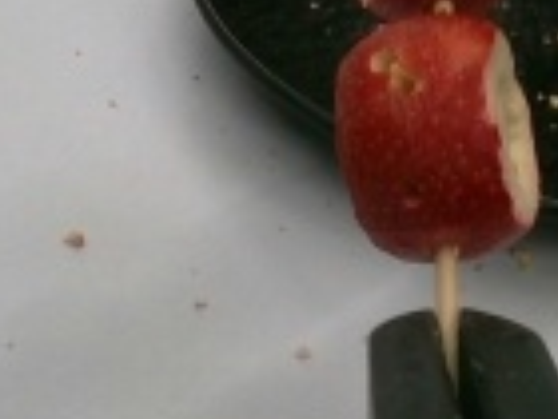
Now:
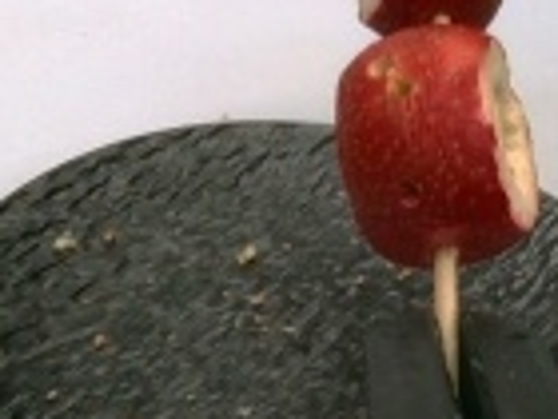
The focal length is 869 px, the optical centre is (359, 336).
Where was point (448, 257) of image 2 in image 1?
on the gripper
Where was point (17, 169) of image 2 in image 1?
out of view
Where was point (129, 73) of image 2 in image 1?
out of view
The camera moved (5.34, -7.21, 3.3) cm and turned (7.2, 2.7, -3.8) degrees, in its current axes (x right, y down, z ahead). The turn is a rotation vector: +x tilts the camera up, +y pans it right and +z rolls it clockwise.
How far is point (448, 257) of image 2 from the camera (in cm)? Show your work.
Same point in image 1: it moves with the camera, so can't triangulate
Depth by eye: about 10.0 cm
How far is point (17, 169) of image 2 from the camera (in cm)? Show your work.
Same point in image 1: out of view, so can't triangulate
Depth by eye: about 28.0 cm
